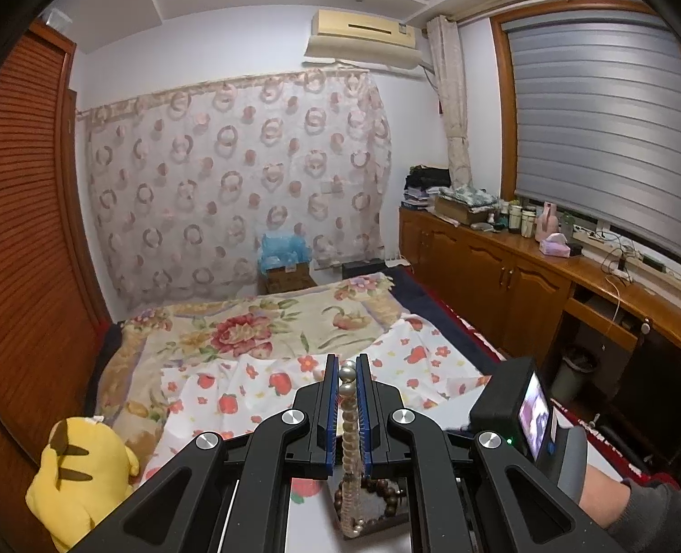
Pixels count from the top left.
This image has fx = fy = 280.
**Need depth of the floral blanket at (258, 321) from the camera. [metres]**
1.16

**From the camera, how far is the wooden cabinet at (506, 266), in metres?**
1.32

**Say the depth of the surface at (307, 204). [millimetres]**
1995

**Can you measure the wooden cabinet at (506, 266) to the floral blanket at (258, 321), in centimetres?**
129

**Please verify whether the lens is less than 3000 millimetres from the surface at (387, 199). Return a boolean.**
True

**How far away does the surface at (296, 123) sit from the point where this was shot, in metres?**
1.74

